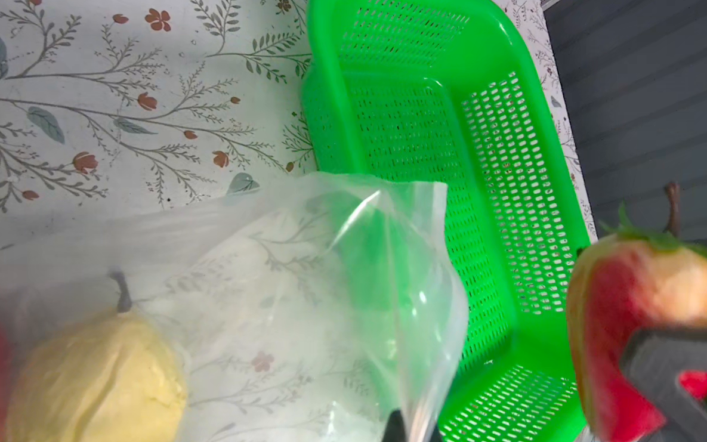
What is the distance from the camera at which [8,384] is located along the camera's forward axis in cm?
20.0

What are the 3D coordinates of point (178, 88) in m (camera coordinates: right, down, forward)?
(-0.120, -0.088, 0.299)

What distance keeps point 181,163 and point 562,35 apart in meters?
0.717

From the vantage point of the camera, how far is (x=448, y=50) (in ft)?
1.356

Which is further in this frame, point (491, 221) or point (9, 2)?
point (491, 221)

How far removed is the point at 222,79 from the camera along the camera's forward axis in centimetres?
31.8

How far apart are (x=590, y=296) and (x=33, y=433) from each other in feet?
0.692

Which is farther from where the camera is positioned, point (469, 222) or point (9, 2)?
point (469, 222)

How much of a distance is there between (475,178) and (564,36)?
447mm

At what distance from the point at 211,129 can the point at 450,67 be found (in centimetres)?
26.7

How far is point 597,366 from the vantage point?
0.430ft

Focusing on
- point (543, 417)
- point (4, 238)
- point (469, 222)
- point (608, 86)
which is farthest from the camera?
point (608, 86)

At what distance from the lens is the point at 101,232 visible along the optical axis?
259 mm

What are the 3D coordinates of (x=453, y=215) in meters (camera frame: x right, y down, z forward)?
(0.110, -0.006, 0.422)

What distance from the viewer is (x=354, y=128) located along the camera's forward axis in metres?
0.254

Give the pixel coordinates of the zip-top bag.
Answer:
(281, 316)

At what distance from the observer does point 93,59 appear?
0.275 m

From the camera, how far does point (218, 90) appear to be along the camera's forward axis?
314 mm
